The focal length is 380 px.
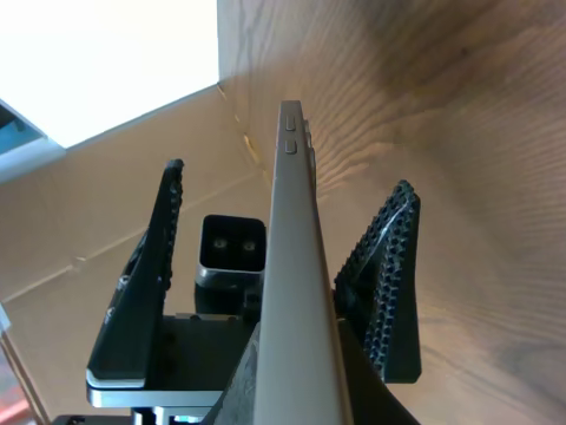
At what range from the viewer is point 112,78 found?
2.144ft

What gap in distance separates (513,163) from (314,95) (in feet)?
0.81

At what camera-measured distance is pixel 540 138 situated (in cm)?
19.6

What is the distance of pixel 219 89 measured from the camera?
2.735 ft

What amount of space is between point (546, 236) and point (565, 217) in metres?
0.02

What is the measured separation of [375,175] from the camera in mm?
381

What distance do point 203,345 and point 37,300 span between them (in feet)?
2.26

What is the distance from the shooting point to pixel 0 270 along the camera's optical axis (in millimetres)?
698

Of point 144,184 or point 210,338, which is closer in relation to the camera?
point 210,338

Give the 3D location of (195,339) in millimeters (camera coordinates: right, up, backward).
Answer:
(-38, -54, -164)

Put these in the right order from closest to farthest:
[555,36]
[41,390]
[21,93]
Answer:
1. [555,36]
2. [21,93]
3. [41,390]

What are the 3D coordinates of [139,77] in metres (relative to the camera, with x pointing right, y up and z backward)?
(-0.255, 0.241, -0.682)

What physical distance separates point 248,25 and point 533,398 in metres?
0.51

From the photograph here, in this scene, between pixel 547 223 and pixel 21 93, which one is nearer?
pixel 547 223

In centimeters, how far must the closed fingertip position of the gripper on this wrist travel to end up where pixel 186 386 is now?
6.3

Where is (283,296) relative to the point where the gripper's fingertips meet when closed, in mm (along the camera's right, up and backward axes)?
(-1, 18, 22)

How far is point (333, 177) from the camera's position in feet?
1.60

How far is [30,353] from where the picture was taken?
27.03 inches

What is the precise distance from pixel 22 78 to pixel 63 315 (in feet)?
1.35

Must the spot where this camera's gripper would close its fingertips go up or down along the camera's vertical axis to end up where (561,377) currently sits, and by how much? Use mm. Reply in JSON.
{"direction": "down", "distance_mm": 85}

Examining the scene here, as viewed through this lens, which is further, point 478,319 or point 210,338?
point 478,319

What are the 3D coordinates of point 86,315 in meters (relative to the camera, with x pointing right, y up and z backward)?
(-0.364, -0.192, -0.713)

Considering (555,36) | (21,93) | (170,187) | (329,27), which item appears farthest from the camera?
(21,93)

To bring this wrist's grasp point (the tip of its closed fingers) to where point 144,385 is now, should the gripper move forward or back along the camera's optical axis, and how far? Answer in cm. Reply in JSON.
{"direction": "forward", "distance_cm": 3.5}

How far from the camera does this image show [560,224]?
21.0 cm

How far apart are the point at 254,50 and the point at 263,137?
0.20 meters

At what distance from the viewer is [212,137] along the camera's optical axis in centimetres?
81.1
